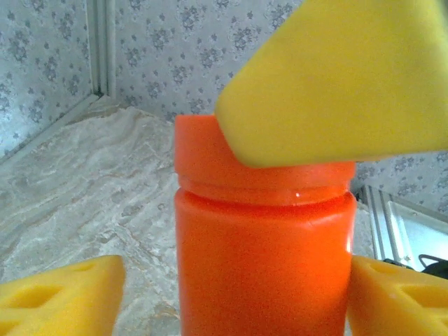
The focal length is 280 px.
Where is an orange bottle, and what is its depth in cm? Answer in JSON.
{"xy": [263, 234], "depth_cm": 6.0}
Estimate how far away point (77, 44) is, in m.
0.572
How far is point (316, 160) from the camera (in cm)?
4.6
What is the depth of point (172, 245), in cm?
46.1
